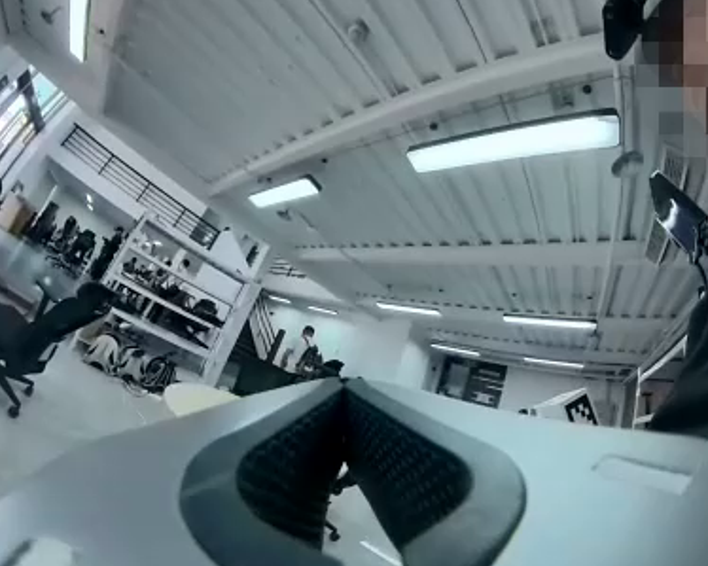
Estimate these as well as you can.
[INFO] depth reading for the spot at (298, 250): 5.14 meters
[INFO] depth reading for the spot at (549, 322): 3.32 meters
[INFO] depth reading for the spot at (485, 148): 1.39 meters
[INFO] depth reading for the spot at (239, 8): 1.26 meters
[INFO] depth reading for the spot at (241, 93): 2.04 meters
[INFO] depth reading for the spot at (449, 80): 1.37 meters
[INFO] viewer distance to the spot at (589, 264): 2.23 meters
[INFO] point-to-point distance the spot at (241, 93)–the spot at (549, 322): 4.31 meters
